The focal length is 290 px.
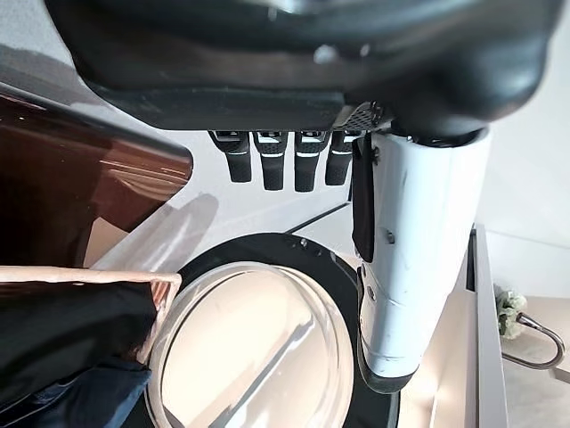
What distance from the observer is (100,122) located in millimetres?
275

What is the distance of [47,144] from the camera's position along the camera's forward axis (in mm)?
250

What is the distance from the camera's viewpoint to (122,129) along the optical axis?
0.292 meters

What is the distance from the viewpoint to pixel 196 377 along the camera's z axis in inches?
17.10

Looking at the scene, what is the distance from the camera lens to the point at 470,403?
49.8cm

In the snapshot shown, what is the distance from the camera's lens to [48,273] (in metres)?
0.214

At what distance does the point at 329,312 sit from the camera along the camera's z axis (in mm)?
403

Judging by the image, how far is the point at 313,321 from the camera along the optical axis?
15.82 inches

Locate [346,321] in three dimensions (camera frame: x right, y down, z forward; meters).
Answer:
(0.074, 0.154, 0.406)

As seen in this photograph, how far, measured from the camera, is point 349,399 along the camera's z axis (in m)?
0.324
